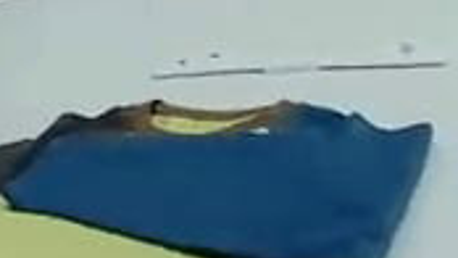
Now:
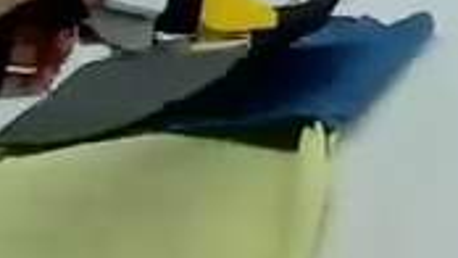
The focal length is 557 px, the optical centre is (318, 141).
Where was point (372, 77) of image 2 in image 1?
[389, 202]
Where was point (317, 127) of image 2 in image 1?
out of view
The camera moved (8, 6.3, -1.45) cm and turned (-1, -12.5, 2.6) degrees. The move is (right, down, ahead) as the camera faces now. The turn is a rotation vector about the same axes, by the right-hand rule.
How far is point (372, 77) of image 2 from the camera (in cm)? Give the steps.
Match in image 1: (389, 202)
Lens distortion: small
Corrected for the turn = (389, 202) rotated by (1, 12.5, -2.6) degrees = (521, 189)
Parallax in x = 521 − 372 = 149 px
Pixels from centre = 521 − 318 = 203 px
Depth = (focal length × move right − pixels from centre × move ahead) ÷ parallax = (557 × 8 − 203 × (-1.45)) ÷ 149 = (4456 − (-294.35)) ÷ 149 = 4750.35 ÷ 149 = 31.9 cm
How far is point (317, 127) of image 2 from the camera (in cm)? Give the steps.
Match in image 1: out of view, so can't triangulate
Depth ≈ 27.4 cm
